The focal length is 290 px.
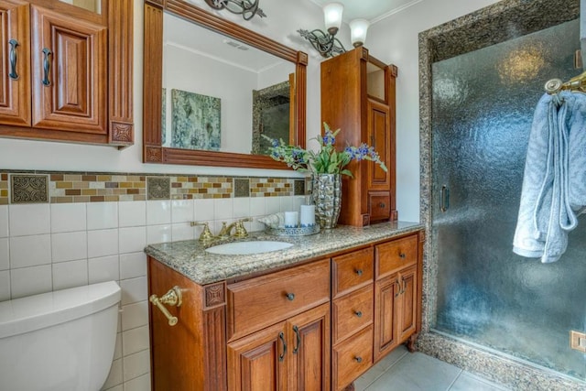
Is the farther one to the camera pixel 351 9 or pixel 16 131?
pixel 351 9

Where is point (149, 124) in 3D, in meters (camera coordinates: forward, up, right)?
(1.32, 0.32, -0.65)

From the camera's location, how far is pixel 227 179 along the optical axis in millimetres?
1604

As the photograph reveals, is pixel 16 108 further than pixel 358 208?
No

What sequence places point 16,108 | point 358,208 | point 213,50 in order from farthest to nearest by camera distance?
point 358,208 > point 213,50 > point 16,108

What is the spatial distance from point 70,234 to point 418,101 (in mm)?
2164

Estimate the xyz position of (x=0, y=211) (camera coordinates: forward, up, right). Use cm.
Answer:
(101, -5, -102)

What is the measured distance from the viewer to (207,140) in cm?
152

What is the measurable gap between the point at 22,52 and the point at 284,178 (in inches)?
52.8

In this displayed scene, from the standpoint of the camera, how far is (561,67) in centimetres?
160

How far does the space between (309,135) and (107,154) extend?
1263mm

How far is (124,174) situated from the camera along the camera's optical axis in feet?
4.15

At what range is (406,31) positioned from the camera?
212 centimetres

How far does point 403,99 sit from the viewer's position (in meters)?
2.16

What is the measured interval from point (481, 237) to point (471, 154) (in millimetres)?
546

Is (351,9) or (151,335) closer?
(151,335)

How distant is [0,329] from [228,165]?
41.6 inches

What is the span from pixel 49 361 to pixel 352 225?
1597 millimetres

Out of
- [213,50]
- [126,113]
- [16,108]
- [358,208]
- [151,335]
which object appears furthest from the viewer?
[358,208]

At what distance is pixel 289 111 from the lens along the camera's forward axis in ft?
6.33

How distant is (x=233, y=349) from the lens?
0.97 metres

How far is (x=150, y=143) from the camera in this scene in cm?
132

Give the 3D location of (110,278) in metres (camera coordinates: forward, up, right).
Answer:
(1.22, -0.35, -0.77)
